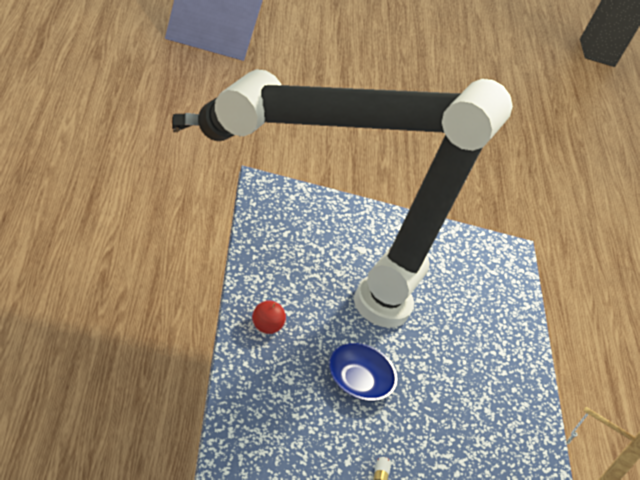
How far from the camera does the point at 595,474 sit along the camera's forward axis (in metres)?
2.929

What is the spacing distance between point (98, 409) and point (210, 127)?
2.857 ft

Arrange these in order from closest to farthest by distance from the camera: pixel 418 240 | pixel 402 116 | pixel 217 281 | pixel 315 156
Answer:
pixel 402 116 → pixel 418 240 → pixel 217 281 → pixel 315 156

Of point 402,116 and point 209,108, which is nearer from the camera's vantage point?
point 402,116

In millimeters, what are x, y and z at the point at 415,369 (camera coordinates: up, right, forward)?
(-262, 193, 2134)

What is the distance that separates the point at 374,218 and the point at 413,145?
1394mm

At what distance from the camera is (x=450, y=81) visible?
4.165 meters

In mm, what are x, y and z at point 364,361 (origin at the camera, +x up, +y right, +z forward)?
(-241, 88, 2098)

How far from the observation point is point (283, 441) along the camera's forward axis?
1909mm

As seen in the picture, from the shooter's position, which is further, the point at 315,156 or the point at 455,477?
the point at 315,156

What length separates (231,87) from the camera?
6.431ft

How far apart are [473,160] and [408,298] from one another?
411 mm

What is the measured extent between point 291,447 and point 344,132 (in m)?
1.961

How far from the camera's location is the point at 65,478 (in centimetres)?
242.9

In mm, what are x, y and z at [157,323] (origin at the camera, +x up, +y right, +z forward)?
(-225, -437, 2839)

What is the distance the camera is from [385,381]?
207.1cm

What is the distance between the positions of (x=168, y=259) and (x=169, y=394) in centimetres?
47.7

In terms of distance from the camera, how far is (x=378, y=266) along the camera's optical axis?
2.114 m

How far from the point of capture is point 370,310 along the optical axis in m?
2.170

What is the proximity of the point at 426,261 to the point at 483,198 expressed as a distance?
156.5 centimetres

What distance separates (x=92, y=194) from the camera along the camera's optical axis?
311.2cm

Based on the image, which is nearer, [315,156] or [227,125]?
[227,125]

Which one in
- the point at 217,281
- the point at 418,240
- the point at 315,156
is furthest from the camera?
the point at 315,156
